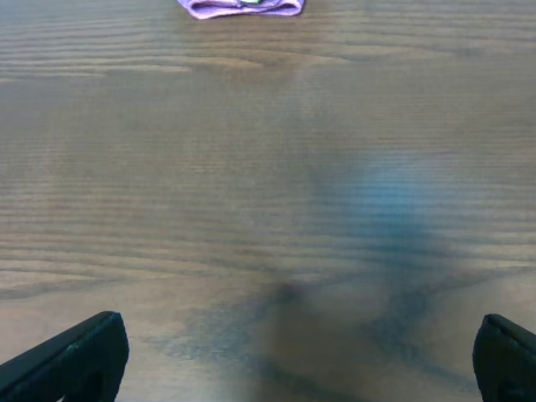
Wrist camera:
In the left-right direction, the cloth at <207, 5> is displaced from the claw by 82 millimeters left.
Measured along the approach axis, the fingertips are short of the cloth at <207, 5> by 316 millimeters.
Judging by the wrist camera, the tool tip reaches alignment with the cloth at <207, 5> by moving up.
